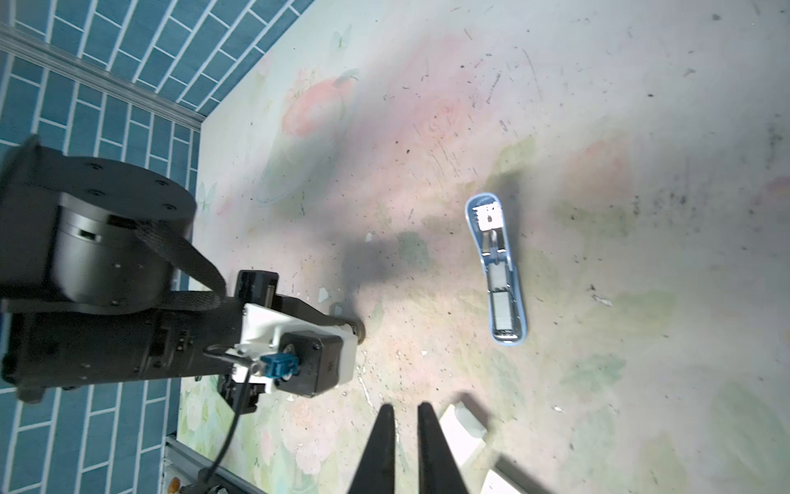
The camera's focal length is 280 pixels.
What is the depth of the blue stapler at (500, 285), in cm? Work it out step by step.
Physical span ~ 11.2 cm
Opposite edges: (481, 193), (513, 345)
Span in the image = sqrt((513 - 481)**2 + (345 - 193)**2) = 155 px
Distance from the camera = focal length * physical span / span in the image = 280 * 11.2 / 155 = 20.2 cm
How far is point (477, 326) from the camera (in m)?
0.241
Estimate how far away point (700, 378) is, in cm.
16.1
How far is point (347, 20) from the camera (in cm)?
40.5
